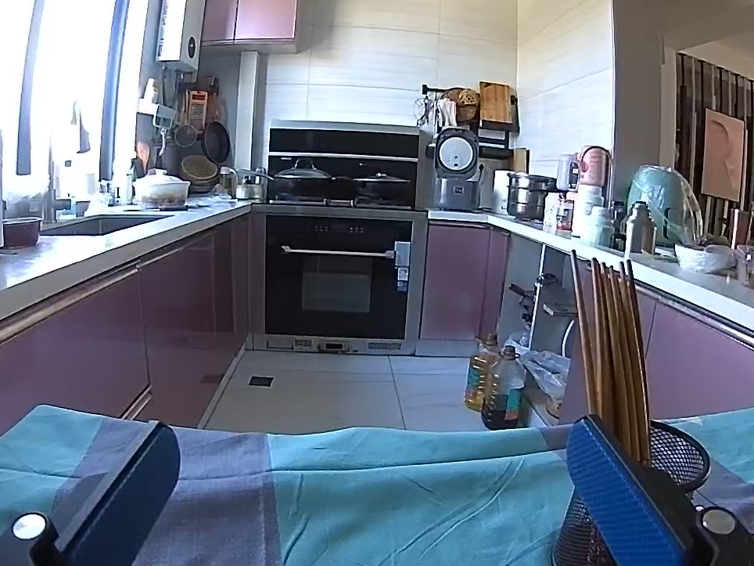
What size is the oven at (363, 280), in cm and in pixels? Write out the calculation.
Physical size ≈ 80.7 cm
Endpoints: (264, 275), (422, 283)
Apparent size = √((422 - 264)² + (283 - 275)²) = 158 px
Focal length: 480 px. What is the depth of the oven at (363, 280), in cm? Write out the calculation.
Depth = focal length × physical size / apparent size = 480 × 80.7 / 158 = 245.2 cm
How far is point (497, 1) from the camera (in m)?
2.645
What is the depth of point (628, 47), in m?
1.604
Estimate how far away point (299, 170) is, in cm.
258.0
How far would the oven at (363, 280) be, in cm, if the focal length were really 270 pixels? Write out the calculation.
Depth = focal length × physical size / apparent size = 270 × 80.7 / 158 = 137.9 cm
